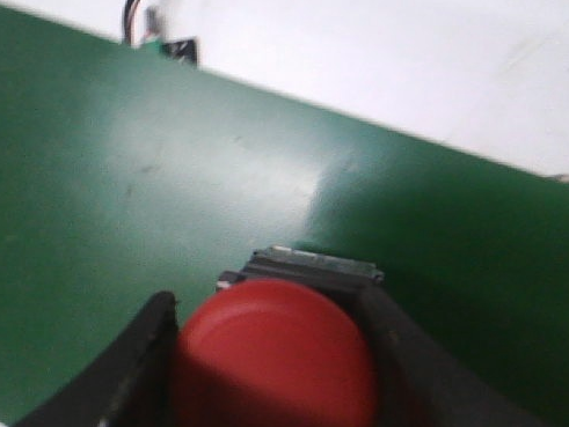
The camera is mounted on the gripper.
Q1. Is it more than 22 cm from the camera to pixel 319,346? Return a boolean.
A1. false

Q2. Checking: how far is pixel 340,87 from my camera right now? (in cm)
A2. 27.3

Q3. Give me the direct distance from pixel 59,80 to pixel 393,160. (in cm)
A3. 13.0

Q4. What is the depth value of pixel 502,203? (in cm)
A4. 19.4

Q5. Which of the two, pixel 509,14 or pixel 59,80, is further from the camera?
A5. pixel 509,14

